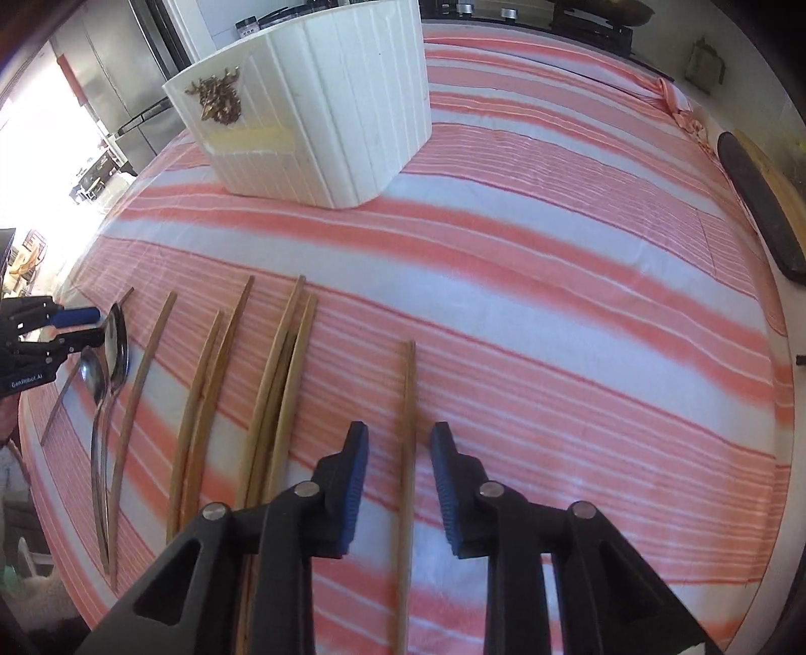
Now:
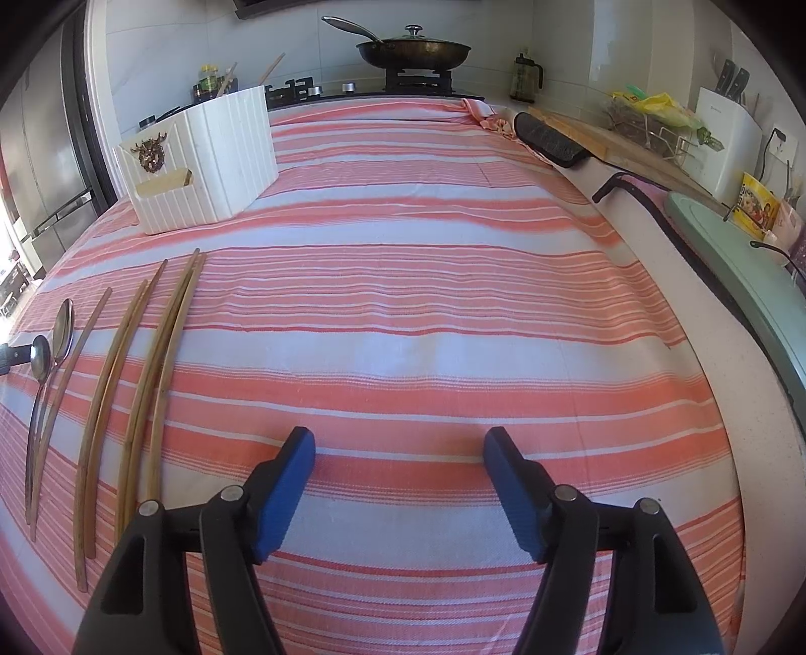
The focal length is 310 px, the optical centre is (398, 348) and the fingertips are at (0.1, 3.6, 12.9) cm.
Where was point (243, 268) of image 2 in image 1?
[381, 359]
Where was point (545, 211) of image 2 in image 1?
[760, 363]
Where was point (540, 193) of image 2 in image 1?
[759, 317]
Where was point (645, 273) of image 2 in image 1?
out of view
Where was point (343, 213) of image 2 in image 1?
[542, 281]
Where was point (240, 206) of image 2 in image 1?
[373, 190]
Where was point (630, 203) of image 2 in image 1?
out of view
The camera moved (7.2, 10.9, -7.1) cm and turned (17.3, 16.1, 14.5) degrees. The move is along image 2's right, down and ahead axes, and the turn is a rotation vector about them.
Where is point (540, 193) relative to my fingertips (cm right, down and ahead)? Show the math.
Same point in image 1: (759, 317)
Lens distortion: too large to triangulate
Estimated depth ~ 24.9 cm
Right of the camera ~ 13.8 cm
Down from the camera ~ -15.0 cm
From the fingertips = (right, down, depth) - fingertips = (13.8, -15.0, 24.9) - (0.1, 3.6, 12.9) = (13.7, -18.6, 12.0) cm
If I closed now, would that point be between the fingertips? no
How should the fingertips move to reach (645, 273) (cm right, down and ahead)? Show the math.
Same point in image 1: out of view, so can't triangulate
Estimated depth ~ 17.3 cm
Right of the camera ~ 18.6 cm
Down from the camera ~ -5.6 cm
From the fingertips = (right, down, depth) - fingertips = (18.6, -5.6, 17.3) - (0.1, 3.6, 12.9) = (18.5, -9.2, 4.4) cm
If I closed now, would that point be between the fingertips? no
